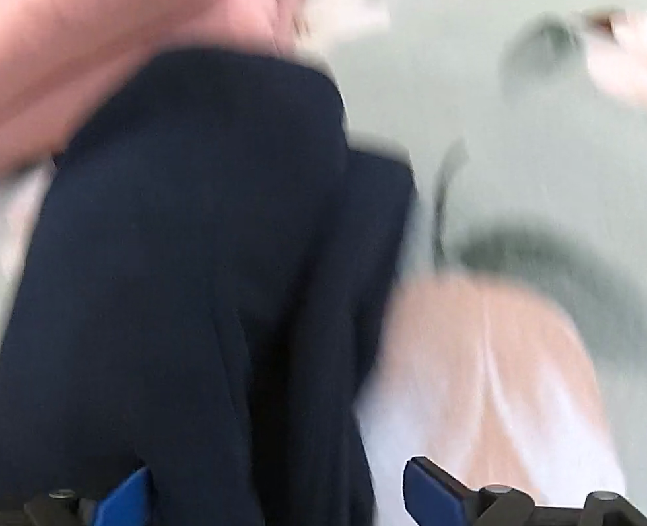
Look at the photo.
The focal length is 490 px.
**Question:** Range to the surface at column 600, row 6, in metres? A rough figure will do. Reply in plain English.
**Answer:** The surface at column 600, row 6 sits about 0.35 metres away.

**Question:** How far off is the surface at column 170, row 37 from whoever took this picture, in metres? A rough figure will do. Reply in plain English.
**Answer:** 0.38 metres.

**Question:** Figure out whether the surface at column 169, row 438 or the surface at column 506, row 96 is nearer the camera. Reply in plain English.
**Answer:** The surface at column 169, row 438 is nearer the lens.

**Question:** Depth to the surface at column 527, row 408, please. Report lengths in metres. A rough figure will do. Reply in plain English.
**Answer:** 0.20 metres, roughly.

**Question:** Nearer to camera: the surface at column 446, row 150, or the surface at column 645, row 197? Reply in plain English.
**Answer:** The closer one is the surface at column 645, row 197.

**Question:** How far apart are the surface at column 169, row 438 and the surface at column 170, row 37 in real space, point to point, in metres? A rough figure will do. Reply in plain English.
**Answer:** It comes to 0.37 metres.

